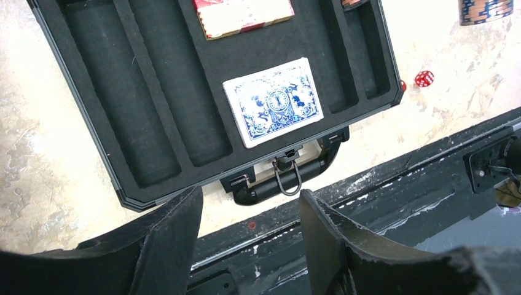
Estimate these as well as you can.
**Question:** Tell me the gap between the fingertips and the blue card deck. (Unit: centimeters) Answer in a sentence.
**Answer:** Distance is 13.9 cm.

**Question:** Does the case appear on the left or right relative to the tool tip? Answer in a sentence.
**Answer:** I'd say left.

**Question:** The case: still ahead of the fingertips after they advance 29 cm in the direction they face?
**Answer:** no

